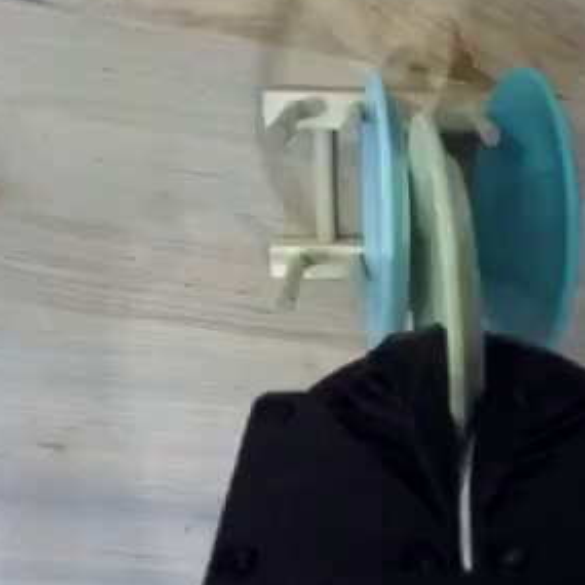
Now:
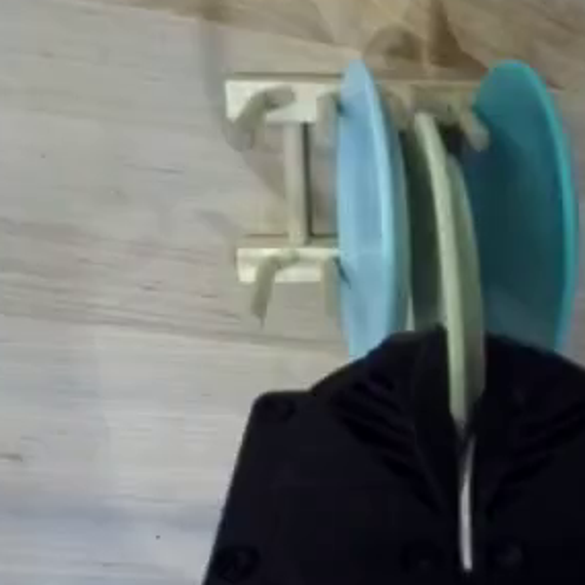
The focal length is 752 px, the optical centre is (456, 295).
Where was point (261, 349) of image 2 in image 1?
[291, 344]
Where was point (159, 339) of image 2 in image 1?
[195, 334]
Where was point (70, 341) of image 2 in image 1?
[114, 335]
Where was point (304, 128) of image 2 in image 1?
[333, 135]
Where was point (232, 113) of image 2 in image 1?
[268, 122]
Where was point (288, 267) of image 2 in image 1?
[316, 265]
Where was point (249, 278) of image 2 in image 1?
[280, 275]
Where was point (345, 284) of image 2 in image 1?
[369, 281]
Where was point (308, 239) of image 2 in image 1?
[335, 238]
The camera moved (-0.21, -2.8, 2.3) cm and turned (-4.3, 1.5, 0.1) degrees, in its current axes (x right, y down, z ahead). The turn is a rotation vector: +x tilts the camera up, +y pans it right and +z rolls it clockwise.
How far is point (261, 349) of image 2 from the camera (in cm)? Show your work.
In image 1: (291, 344)
Lens distortion: small
Without the rotation = (291, 344) rotated by (4.3, -1.5, -0.1) degrees = (271, 288)
Parallax in y = 288 − 349 = -61 px
Pixels from centre = 288 − 295 = -7 px
Depth = (focal length × move down − pixels from centre × move ahead) ÷ parallax = (752 × (-2.8) − (-7) × 2.3) ÷ (-61) = (-2105.6 − (-16.1)) ÷ (-61) = -2089.5 ÷ (-61) = 34.3 cm
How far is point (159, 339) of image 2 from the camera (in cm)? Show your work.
In image 1: (195, 334)
Lens distortion: small
Without the rotation = (195, 334) rotated by (4.3, -1.5, -0.1) degrees = (173, 278)
Parallax in y = 278 − 339 = -61 px
Pixels from centre = 278 − 295 = -17 px
Depth = (focal length × move down − pixels from centre × move ahead) ÷ parallax = (752 × (-2.8) − (-17) × 2.3) ÷ (-61) = (-2105.6 − (-39.1)) ÷ (-61) = -2066.5 ÷ (-61) = 33.9 cm
